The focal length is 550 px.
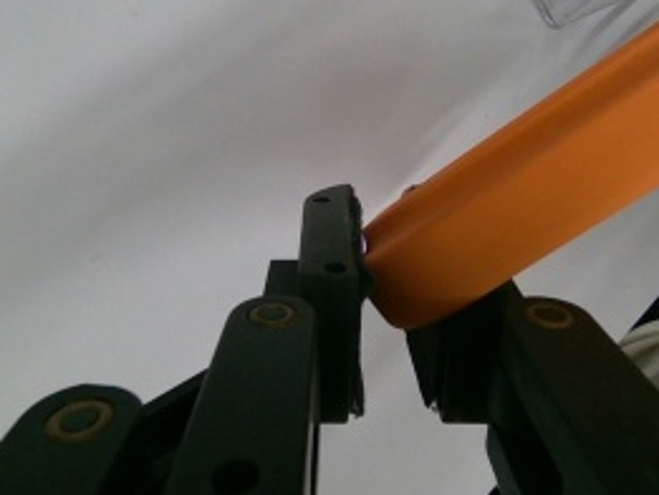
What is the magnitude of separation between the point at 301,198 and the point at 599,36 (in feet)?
0.60

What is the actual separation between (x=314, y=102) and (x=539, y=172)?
0.536ft

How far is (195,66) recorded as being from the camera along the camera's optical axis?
212mm

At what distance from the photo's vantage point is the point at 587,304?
0.918 ft

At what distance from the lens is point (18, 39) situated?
0.19 m

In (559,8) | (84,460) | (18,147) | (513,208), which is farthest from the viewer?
(559,8)

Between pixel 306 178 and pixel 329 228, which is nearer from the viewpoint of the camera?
pixel 329 228

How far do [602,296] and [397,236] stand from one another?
241 millimetres

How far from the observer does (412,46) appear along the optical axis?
0.24 metres

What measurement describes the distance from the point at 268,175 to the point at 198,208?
0.102ft

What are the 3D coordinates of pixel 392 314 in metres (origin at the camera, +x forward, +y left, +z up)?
(0.086, -0.010, -0.010)

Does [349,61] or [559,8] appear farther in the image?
[559,8]

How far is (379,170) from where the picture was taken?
239 mm

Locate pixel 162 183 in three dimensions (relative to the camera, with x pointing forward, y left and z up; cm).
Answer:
(20.9, 6.3, 2.5)

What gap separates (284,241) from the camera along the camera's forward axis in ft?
0.74

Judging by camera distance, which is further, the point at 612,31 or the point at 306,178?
the point at 612,31

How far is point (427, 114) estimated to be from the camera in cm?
24.5

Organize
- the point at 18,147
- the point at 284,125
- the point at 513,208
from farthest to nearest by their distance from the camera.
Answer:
the point at 284,125, the point at 18,147, the point at 513,208

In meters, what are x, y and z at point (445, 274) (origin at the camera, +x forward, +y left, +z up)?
(0.082, -0.018, -0.004)

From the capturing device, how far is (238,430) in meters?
0.06

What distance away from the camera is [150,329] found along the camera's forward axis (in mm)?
210

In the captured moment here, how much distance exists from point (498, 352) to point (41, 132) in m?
0.18

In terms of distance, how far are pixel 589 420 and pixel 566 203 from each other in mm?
33
